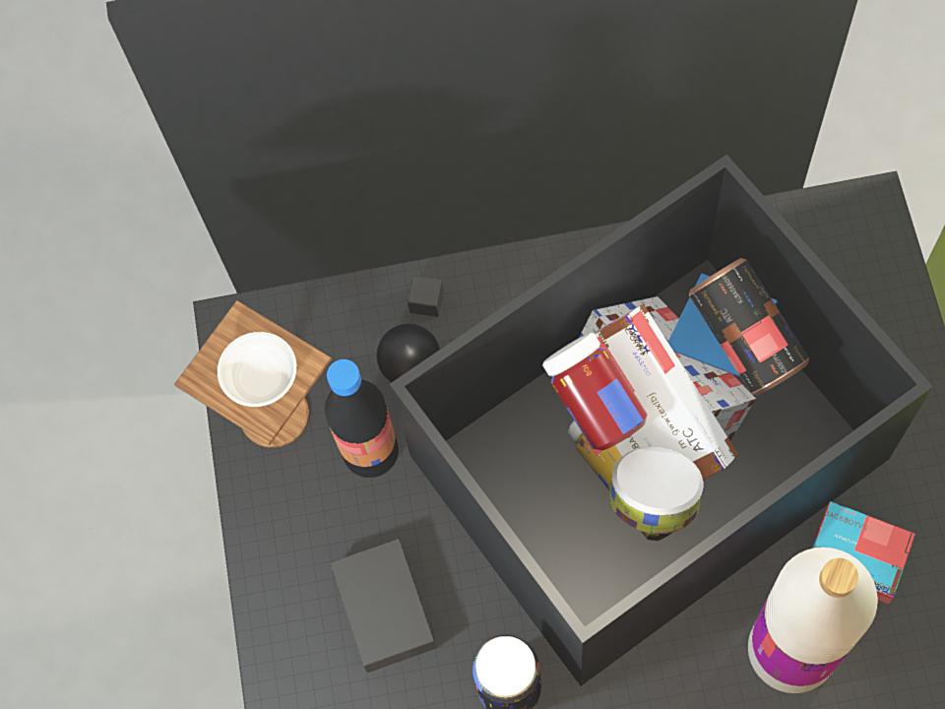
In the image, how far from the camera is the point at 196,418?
2686mm

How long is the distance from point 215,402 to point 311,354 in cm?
10.6

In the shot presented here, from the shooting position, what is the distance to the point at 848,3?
190.6 centimetres

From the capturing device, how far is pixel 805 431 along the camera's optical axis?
5.682 feet

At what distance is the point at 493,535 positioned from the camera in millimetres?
1538

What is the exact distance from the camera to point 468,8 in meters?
1.777

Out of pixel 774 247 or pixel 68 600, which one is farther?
pixel 68 600

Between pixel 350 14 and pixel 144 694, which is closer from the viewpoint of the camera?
pixel 350 14

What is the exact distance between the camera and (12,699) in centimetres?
253.7

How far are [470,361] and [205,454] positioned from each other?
1.156 meters

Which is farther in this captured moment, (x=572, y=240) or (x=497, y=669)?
(x=572, y=240)

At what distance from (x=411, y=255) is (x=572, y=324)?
65.8 cm

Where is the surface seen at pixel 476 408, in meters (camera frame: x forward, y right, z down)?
(1.726, 0.005, 0.056)

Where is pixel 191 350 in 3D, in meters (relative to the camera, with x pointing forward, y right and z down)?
(2.731, -0.464, -0.007)

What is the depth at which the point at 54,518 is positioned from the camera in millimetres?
2638

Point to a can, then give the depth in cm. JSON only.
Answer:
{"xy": [749, 327], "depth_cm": 158.6}

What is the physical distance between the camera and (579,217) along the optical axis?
230.3 cm

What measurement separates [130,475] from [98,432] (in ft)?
0.303
